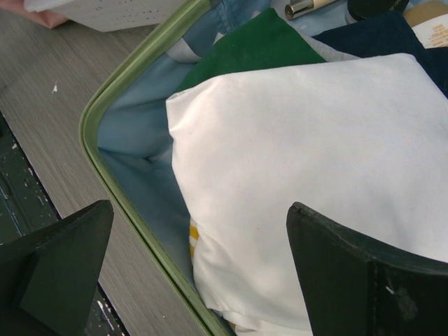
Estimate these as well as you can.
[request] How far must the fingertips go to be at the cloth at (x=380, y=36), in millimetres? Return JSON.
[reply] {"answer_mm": 278}
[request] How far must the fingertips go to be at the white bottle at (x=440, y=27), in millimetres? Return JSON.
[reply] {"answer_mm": 343}
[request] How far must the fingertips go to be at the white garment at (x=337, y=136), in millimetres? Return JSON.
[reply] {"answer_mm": 141}
